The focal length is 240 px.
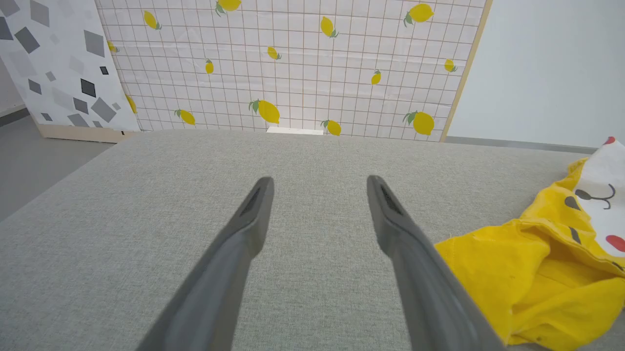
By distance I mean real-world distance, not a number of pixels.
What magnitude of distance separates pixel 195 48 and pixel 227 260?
37.04 inches

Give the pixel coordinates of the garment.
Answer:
(527,273)

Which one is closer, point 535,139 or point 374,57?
point 374,57

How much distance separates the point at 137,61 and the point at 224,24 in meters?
0.370

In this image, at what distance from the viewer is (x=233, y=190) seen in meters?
0.272

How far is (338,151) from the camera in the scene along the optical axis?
36.4 cm

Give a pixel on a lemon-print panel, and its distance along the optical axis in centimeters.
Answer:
[293, 63], 81.4 centimeters

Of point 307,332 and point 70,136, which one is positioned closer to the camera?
point 307,332

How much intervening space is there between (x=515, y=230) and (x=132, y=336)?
0.299m

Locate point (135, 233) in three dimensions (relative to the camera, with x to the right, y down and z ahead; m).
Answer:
(-0.165, 0.064, 0.220)

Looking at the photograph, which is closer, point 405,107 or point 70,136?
point 405,107

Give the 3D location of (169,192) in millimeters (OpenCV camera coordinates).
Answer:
(-161, 30, 270)

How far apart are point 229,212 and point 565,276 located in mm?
293

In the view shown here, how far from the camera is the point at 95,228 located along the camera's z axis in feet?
0.741

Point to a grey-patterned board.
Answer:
(54, 63)

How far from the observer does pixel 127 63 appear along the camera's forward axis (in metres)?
0.855

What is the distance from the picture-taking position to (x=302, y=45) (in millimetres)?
782

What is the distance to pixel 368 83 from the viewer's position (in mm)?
828

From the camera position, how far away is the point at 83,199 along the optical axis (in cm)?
26.4

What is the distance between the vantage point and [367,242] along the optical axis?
0.712 ft
